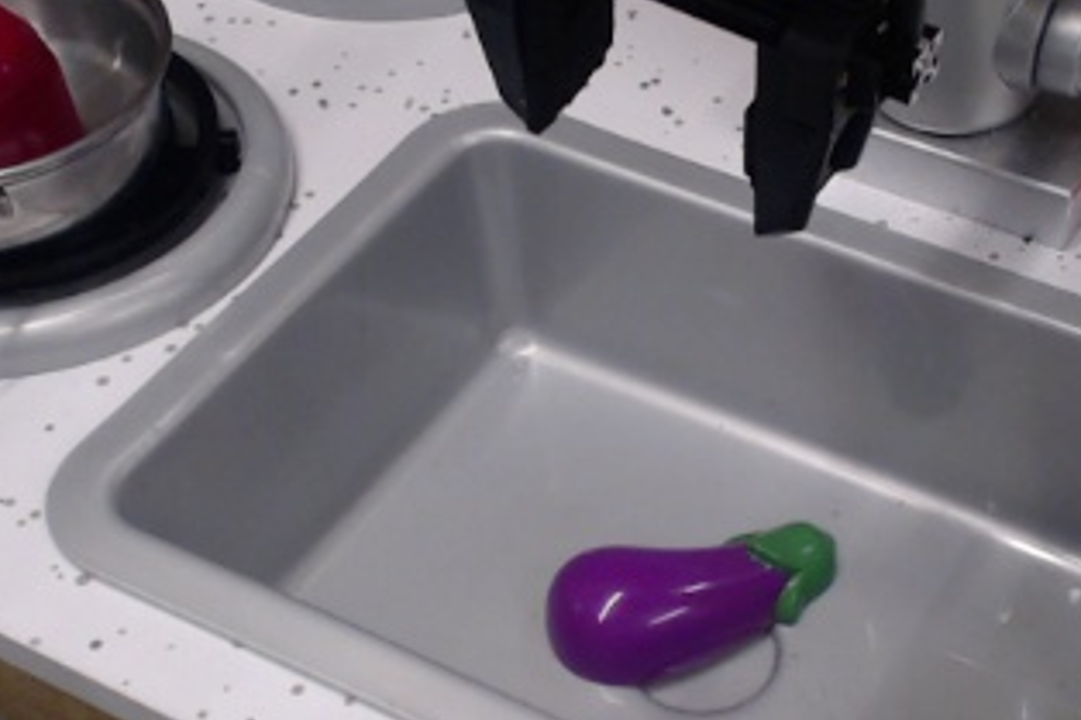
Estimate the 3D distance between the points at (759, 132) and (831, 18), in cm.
2.7
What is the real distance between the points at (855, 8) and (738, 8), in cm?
2.5
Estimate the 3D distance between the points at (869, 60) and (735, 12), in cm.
2.6
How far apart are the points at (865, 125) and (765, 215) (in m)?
0.025
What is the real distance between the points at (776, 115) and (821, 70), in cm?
1.6
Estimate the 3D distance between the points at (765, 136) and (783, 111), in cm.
0.8
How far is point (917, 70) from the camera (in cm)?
34.8
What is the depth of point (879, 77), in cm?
35.1
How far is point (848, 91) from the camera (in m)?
0.354
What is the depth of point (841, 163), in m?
0.392
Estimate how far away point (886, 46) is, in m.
0.347
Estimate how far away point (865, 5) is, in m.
0.344
